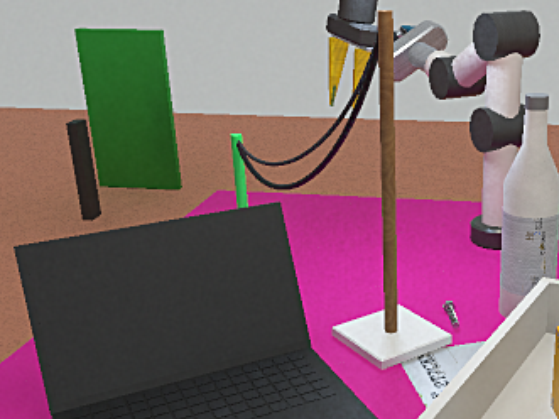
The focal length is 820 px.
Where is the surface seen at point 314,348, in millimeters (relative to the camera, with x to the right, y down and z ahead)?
(47, 177, 1039)

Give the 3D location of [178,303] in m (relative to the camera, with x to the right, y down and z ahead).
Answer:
(-0.114, 0.110, 0.982)

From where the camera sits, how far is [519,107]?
1262mm

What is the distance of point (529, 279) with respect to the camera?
103.6cm

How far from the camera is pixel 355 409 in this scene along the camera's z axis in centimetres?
87.6

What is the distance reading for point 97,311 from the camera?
37.62 inches

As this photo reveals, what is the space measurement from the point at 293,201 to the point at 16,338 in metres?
1.518

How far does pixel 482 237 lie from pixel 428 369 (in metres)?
0.407

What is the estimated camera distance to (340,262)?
4.274 feet

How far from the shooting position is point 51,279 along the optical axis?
947 mm

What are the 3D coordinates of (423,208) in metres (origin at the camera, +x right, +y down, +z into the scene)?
(0.272, -0.002, 1.525)

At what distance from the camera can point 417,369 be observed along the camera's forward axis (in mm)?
967

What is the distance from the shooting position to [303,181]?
115.8 centimetres

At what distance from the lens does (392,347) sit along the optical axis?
0.995 m
